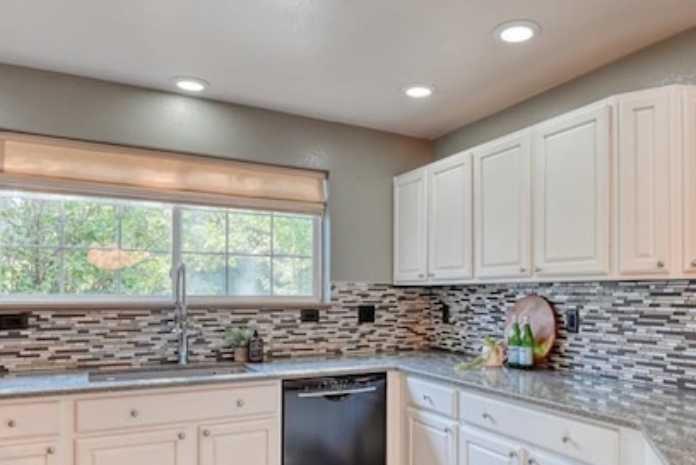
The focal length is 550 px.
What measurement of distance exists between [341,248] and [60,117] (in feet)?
5.51

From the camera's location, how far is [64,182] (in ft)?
9.79

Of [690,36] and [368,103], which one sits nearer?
[690,36]

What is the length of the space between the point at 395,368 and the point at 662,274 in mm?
1510

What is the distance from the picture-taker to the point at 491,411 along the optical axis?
91.8 inches

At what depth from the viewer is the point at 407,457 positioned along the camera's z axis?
115 inches

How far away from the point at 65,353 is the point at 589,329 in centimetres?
265

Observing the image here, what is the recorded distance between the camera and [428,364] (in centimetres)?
302

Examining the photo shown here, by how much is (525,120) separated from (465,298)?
1.21 m

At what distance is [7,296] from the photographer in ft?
9.47

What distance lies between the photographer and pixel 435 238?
11.0 ft

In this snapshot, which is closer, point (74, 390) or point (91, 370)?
point (74, 390)

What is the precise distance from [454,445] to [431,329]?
1.34m

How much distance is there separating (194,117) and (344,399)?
5.89 feet

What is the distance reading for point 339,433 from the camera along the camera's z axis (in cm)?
285

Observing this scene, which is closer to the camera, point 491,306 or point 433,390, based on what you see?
point 433,390

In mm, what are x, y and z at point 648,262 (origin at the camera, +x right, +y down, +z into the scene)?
(1191, 117, 2042)

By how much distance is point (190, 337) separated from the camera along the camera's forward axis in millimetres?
3163

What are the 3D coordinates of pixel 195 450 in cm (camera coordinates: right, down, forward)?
(-71, 103, 260)

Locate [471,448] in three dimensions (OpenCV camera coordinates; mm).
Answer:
(579, 1015, 2446)

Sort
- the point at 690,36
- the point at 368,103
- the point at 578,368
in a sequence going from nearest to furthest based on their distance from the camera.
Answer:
1. the point at 690,36
2. the point at 578,368
3. the point at 368,103

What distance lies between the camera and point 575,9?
82.8 inches

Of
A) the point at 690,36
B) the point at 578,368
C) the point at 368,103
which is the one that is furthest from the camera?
the point at 368,103
